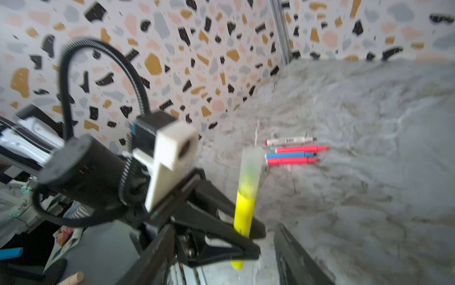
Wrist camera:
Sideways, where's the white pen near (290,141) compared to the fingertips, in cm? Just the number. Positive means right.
18.2
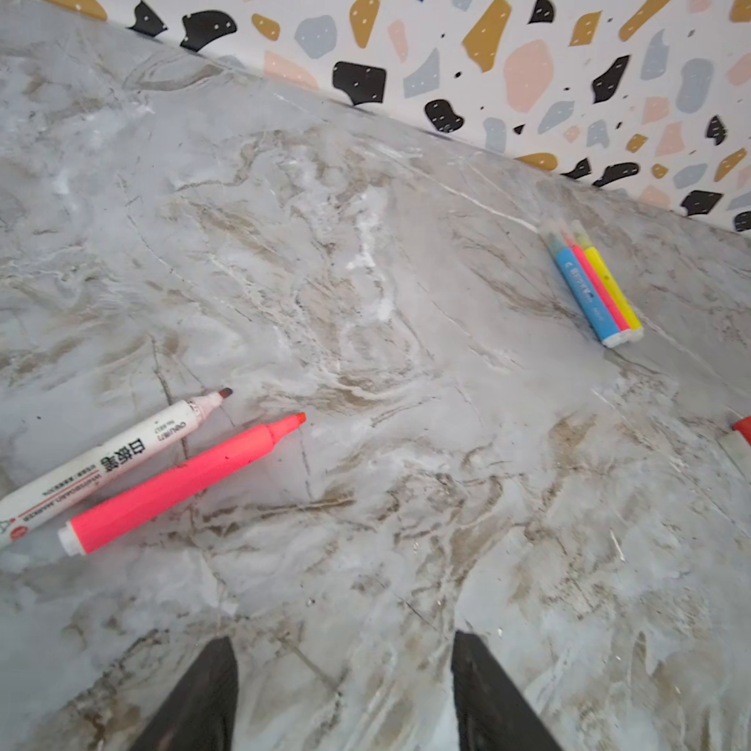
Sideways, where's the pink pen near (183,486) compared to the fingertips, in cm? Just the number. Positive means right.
-7.4
